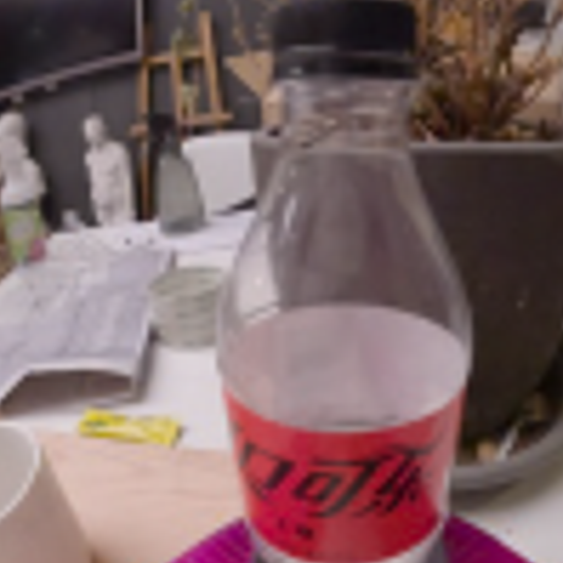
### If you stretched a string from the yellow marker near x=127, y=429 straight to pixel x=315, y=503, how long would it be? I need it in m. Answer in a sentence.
A string stretched from the yellow marker near x=127, y=429 to pixel x=315, y=503 would measure 0.30 m.

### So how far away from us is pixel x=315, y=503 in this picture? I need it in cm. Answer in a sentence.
Pixel x=315, y=503 has a depth from the camera of 10 cm.

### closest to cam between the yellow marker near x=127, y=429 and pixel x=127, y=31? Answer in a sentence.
When the yellow marker near x=127, y=429 and pixel x=127, y=31 are compared by distance to the camera, the closer is the yellow marker near x=127, y=429.

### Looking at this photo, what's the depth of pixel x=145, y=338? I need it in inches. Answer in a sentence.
From the lens, pixel x=145, y=338 is about 18 in away.

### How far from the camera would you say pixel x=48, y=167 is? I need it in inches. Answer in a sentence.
Pixel x=48, y=167 is at a depth of 100 in.

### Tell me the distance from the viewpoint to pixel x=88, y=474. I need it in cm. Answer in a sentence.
The z-distance from the camera to pixel x=88, y=474 is 32 cm.

